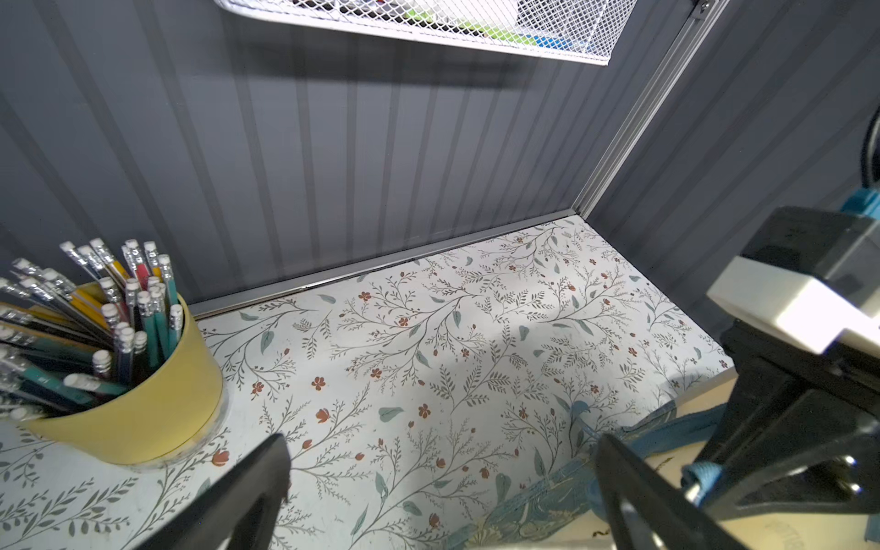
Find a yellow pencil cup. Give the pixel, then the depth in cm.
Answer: (152, 409), 24 cm
